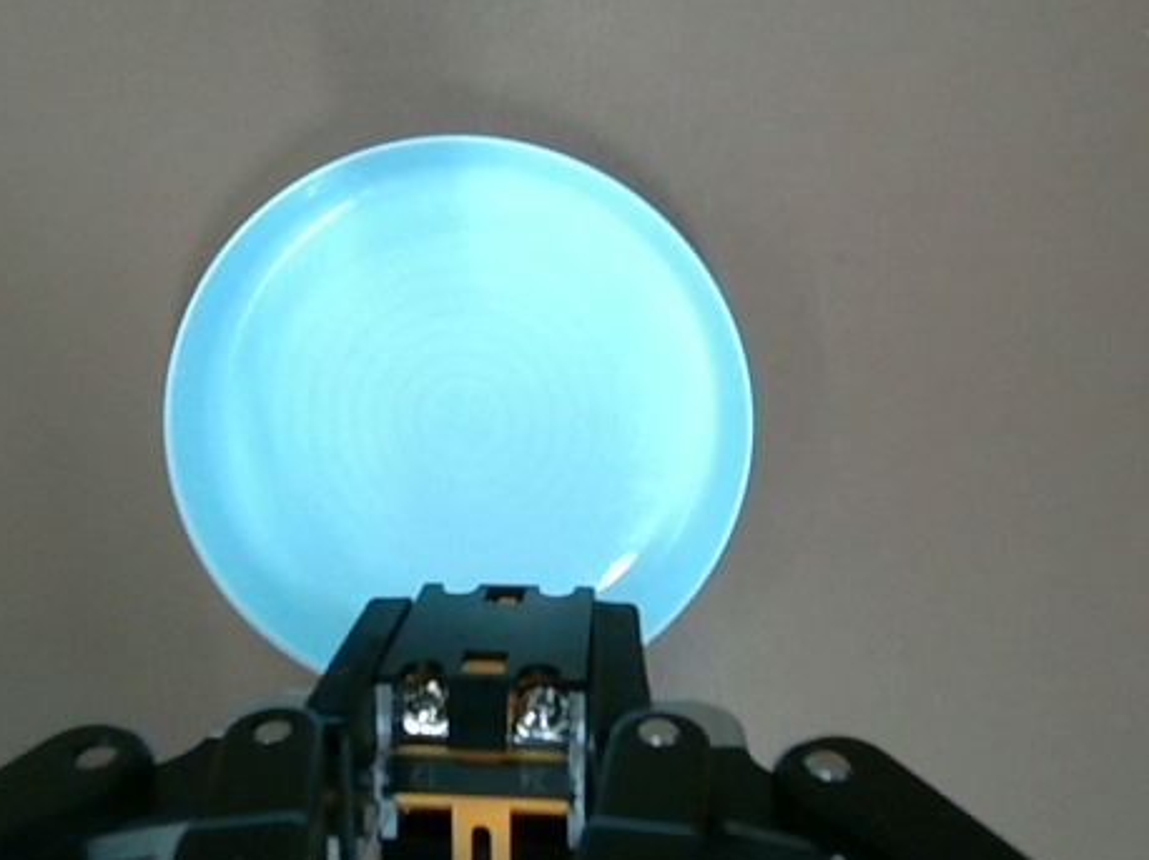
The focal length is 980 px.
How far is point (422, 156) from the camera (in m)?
0.30
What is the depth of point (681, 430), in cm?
32.3
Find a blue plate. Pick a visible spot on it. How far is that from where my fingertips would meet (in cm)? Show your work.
Where the fingertips would meet: at (496, 691), depth ~ 16.4 cm
Blue plate: at (457, 364), depth ~ 32.0 cm
Forward = object depth - fingertip depth = 32.0 - 16.4 = 15.6 cm
Right of the fingertips ~ -2.2 cm
Down from the fingertips ~ -4.9 cm
Straight-line distance = sqrt(forward**2 + right**2 + down**2) = sqrt(15.6**2 + (-2.2)**2 + (-4.9)**2) = 16.5 cm
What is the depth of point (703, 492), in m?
0.32
